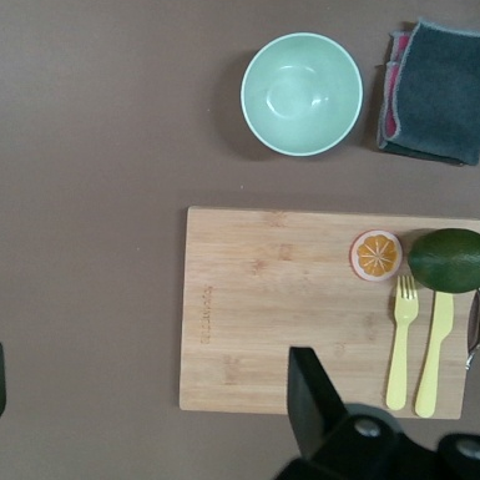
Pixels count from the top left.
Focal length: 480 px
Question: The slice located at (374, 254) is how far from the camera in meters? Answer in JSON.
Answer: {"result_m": 0.531}

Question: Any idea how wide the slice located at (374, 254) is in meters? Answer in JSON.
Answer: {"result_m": 0.057}

